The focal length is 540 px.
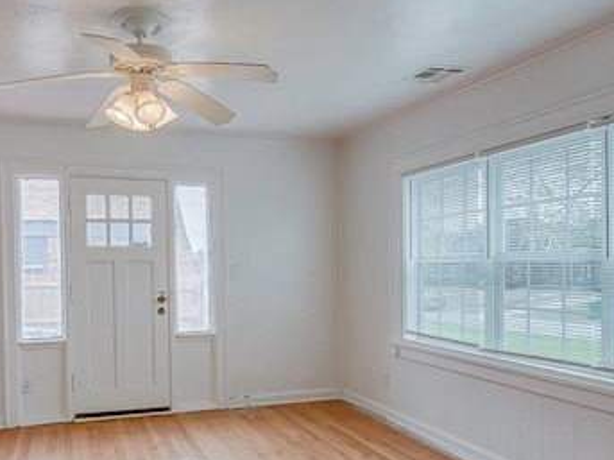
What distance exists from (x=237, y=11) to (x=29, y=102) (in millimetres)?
1990

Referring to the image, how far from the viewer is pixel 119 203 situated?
4.43m

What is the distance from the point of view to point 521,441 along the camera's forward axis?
3280mm

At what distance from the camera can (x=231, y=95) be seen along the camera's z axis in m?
3.75

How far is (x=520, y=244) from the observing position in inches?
135

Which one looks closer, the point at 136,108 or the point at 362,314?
the point at 136,108

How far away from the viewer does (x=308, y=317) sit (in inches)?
201

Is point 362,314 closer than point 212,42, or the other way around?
point 212,42

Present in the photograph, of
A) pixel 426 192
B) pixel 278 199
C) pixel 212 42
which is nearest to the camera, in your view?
pixel 212 42

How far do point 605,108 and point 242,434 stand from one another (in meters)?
3.06

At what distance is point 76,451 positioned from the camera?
3444mm

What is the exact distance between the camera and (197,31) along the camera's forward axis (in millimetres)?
2695

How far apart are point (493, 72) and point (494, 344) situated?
5.46 feet

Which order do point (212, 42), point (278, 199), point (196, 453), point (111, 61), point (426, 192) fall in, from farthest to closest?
1. point (278, 199)
2. point (426, 192)
3. point (196, 453)
4. point (212, 42)
5. point (111, 61)

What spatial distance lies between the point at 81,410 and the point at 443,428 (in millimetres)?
2833

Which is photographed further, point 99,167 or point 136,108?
point 99,167

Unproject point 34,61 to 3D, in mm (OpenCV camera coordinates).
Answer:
(-1533, -945, 2943)

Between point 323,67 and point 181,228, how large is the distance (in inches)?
80.0

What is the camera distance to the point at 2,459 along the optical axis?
3252 mm

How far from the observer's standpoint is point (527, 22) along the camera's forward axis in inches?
114

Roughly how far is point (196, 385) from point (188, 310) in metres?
0.67

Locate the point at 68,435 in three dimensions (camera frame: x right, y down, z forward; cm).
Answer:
(-180, 155, 378)

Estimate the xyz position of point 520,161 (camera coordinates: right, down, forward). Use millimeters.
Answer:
(1223, -385, 3455)
